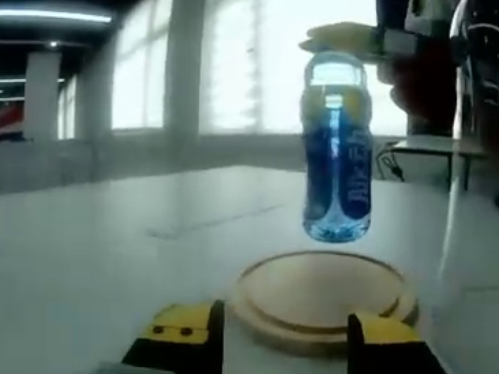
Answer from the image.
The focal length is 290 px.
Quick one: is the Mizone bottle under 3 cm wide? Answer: No
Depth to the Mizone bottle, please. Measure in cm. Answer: About 26 cm
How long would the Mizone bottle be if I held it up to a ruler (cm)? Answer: About 18 cm
